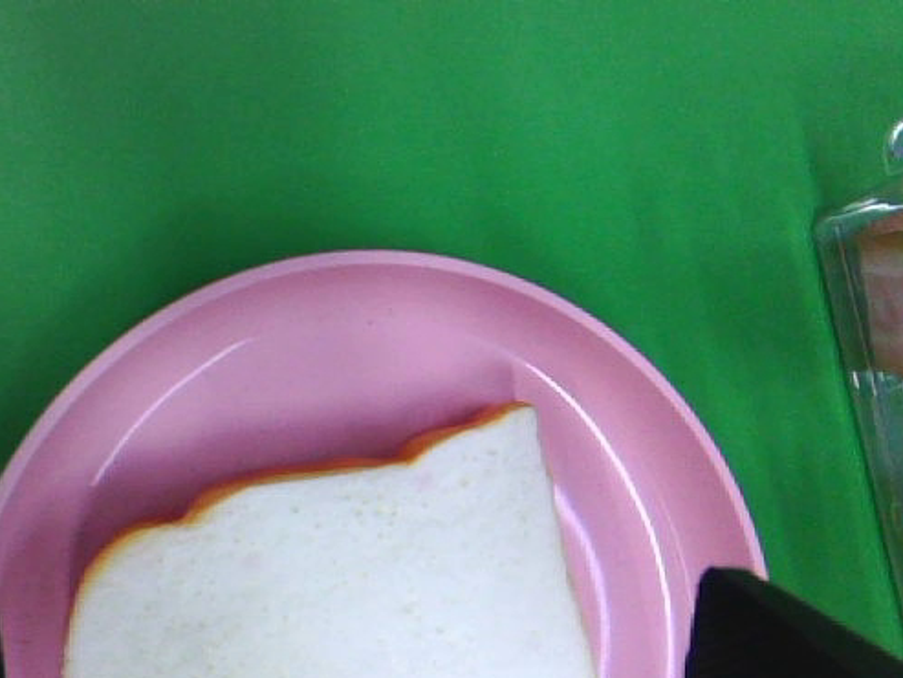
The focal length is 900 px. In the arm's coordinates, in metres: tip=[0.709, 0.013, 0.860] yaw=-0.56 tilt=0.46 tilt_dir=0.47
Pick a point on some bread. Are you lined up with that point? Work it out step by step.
Bread: at (330, 677)
Where the gripper would land: (236, 544)
Gap right in the image ≈ 0.022 m
Gap up in the image ≈ -0.032 m
Image right, in the arm's axes = (cos(yaw), sin(yaw)) = (cos(-0.56), sin(-0.56)) = (0.847, -0.531)
Image up, in the arm's axes = (-sin(yaw), cos(yaw)) = (0.531, 0.847)
Move = gap right · image right + gap up · image up = 0.022 · (0.847, -0.531) + (-0.032) · (0.531, 0.847) = (0.002, -0.039) m
Target = tip + move = (0.709, 0.013) + (0.002, -0.039) = (0.711, -0.026) m
Distance to move = √(0.002² + (-0.039)²) = 0.039 m
Lined up (within 0.02 m)? 0.039 ≥ 0.02, so no
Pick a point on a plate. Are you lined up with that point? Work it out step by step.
Plate: at (325, 356)
Where the gripper would land: (236, 544)
Gap right in the image ≈ 0.026 m
Gap up in the image ≈ 0.047 m
Image right, in the arm's axes = (cos(yaw), sin(yaw)) = (cos(-0.56), sin(-0.56)) = (0.847, -0.531)
Image up, in the arm's axes = (-sin(yaw), cos(yaw)) = (0.531, 0.847)
Move = gap right · image right + gap up · image up = 0.026 · (0.847, -0.531) + 0.047 · (0.531, 0.847) = (0.047, 0.026) m
Target = tip + move = (0.709, 0.013) + (0.047, 0.026) = (0.756, 0.039) m
Distance to move = √(0.047² + 0.026²) = 0.054 m
Lined up (within 0.02 m)? 0.054 ≥ 0.02, so no
